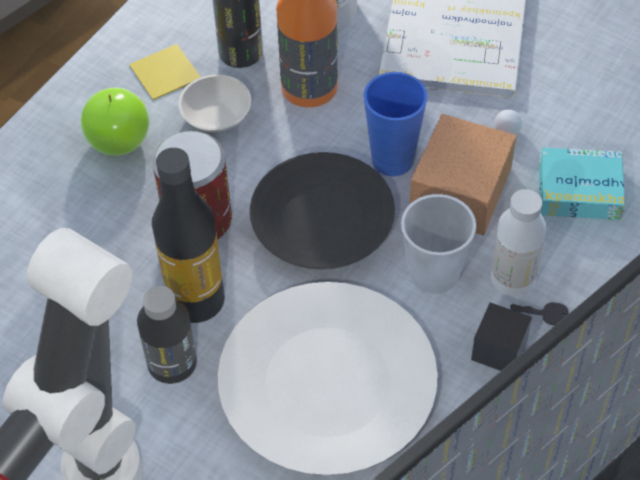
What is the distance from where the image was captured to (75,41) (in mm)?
2772

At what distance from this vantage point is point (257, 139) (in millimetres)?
1557

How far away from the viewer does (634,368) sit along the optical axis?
1.048 meters

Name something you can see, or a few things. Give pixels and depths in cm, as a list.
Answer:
- block (500, 336): 135.2 cm
- plate (322, 210): 149.4 cm

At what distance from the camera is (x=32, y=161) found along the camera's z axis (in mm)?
1545

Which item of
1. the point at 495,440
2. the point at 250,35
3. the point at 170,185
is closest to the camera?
the point at 495,440

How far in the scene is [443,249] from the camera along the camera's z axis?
1.452 meters

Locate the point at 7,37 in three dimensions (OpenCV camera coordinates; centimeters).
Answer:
(-62.8, -40.7, 278.2)

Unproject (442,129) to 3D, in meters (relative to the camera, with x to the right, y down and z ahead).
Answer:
(0.131, -0.118, 1.483)

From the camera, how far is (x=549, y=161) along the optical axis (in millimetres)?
1496

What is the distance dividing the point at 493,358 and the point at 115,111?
1.595 feet

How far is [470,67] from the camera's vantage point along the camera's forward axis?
5.227 ft

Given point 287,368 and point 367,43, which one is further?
point 367,43

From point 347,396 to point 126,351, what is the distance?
0.230 m

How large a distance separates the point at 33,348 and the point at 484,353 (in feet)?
1.493

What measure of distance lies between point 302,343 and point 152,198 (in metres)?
0.251

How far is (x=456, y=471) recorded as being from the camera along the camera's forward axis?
0.891 metres

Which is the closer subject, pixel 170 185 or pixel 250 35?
pixel 170 185
